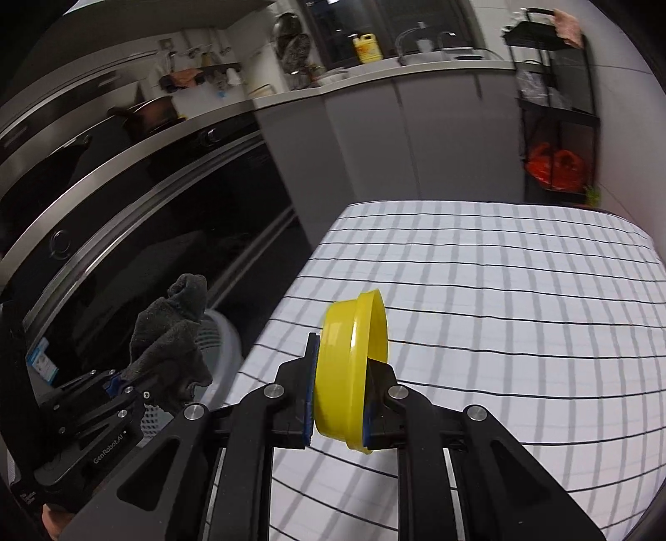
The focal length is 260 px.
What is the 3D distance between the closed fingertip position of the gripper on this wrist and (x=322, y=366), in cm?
4.2

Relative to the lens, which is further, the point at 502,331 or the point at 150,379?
the point at 502,331

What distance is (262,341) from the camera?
0.340 m

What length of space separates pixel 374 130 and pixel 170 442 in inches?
49.72

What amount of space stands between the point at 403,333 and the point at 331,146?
108.4 cm

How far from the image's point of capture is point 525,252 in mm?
303

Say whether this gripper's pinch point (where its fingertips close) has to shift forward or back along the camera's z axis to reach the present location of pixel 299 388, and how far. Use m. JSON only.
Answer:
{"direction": "back", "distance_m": 0.047}

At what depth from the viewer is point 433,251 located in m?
0.372

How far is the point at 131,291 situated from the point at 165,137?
356mm

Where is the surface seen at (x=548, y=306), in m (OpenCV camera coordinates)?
(0.259, 0.028, 0.228)

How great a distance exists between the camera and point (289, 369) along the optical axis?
9.2 cm

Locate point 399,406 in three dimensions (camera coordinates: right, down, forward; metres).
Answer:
(0.021, 0.039, 0.072)

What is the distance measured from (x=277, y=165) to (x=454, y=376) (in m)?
0.822

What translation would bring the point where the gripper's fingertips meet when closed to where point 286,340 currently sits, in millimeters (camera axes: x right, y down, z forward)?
(-64, 38, 199)

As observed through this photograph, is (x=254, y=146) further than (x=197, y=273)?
Yes

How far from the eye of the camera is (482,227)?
14.79 inches

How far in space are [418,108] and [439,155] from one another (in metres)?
0.236

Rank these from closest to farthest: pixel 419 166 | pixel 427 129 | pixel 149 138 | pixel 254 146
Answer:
1. pixel 149 138
2. pixel 254 146
3. pixel 427 129
4. pixel 419 166

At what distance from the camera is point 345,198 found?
1239 mm

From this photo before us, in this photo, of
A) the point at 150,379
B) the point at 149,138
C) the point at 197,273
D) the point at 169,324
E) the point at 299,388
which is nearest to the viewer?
the point at 299,388

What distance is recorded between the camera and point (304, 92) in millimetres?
856

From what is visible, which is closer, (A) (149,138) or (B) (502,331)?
(B) (502,331)

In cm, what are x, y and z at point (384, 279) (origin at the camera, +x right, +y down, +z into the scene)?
(7.2, -0.7, 36.2)

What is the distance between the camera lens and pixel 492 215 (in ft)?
1.284

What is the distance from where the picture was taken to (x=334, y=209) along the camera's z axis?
1156 mm

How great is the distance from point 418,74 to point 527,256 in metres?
0.950

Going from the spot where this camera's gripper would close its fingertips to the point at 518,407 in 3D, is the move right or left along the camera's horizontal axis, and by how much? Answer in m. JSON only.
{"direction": "right", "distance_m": 0.168}
